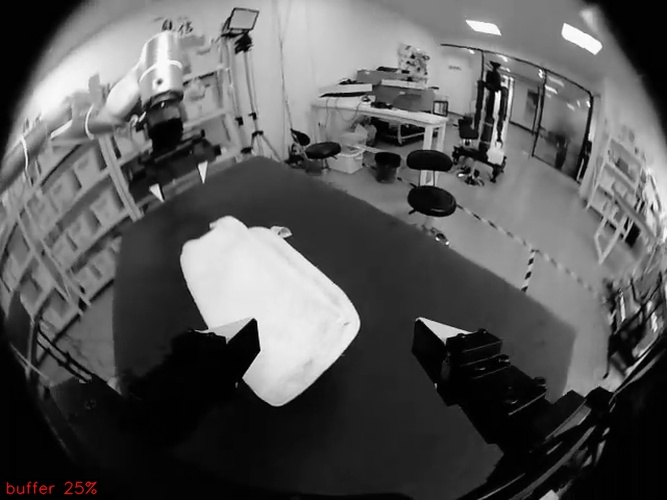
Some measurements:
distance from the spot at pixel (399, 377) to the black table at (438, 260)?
roughly 21.7 centimeters
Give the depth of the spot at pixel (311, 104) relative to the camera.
roughly 219.4 centimeters
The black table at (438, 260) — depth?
roughly 36.5 centimeters
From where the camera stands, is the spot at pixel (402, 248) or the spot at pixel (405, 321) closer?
the spot at pixel (405, 321)
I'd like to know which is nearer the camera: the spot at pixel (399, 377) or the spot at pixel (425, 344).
the spot at pixel (425, 344)
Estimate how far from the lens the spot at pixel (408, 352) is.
roughly 25.6 centimeters
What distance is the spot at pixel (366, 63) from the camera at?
roughly 220.9 centimeters
